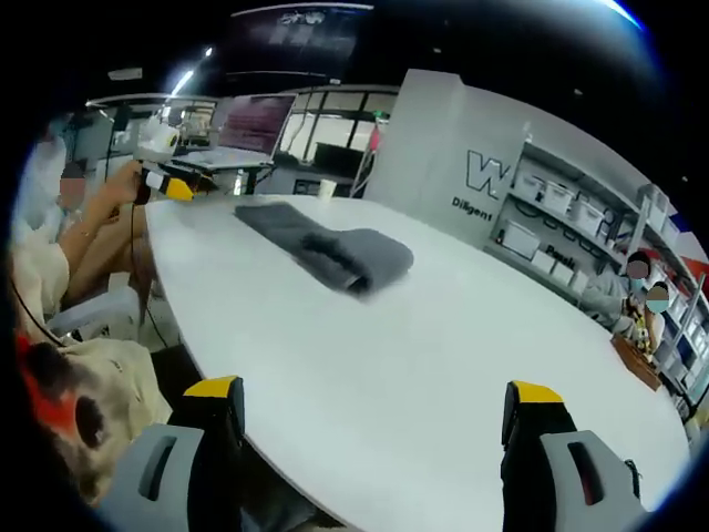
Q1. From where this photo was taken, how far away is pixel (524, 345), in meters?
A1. approximately 0.37 metres

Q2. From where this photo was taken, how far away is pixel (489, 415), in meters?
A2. approximately 0.20 metres

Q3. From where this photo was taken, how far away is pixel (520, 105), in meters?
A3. approximately 1.78 metres

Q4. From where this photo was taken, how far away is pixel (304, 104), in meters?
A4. approximately 3.72 metres

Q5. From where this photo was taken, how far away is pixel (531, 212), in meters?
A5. approximately 2.09 metres

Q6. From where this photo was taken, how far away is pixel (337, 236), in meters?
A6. approximately 0.39 metres

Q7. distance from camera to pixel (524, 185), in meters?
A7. approximately 1.75 metres

